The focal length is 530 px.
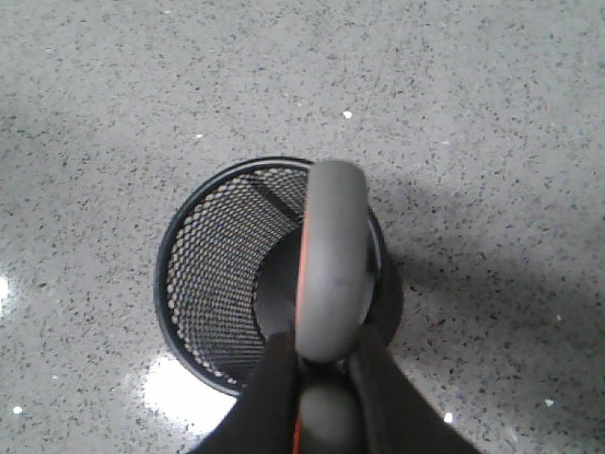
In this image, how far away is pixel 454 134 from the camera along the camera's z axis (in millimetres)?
287

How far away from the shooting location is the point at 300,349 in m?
0.09

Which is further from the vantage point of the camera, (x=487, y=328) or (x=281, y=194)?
(x=487, y=328)

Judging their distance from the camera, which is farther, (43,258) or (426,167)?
(43,258)

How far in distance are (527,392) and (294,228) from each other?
0.14 meters

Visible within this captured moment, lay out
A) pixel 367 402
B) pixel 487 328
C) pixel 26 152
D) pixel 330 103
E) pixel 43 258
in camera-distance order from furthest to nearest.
pixel 26 152 → pixel 43 258 → pixel 330 103 → pixel 487 328 → pixel 367 402

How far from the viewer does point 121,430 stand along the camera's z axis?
0.972 ft

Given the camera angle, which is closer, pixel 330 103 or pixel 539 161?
pixel 539 161

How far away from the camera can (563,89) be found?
27.7 cm

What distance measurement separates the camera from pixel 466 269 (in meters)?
0.27

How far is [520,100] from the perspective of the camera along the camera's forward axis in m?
0.28

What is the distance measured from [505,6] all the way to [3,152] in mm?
328

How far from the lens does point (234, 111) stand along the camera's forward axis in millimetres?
327

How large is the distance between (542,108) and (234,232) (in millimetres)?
172

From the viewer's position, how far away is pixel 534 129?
0.28 meters

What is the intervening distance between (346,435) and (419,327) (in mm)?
192

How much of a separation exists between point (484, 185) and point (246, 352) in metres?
0.15

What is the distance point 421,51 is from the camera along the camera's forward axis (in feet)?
1.00

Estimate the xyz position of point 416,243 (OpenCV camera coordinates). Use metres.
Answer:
(0.060, 0.009, 0.278)

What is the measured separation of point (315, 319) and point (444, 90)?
242 mm

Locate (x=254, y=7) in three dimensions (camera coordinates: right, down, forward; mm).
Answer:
(-30, -139, 343)

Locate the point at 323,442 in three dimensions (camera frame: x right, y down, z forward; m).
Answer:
(0.003, 0.033, 0.083)

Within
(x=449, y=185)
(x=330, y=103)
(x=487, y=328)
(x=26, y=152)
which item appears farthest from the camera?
(x=26, y=152)
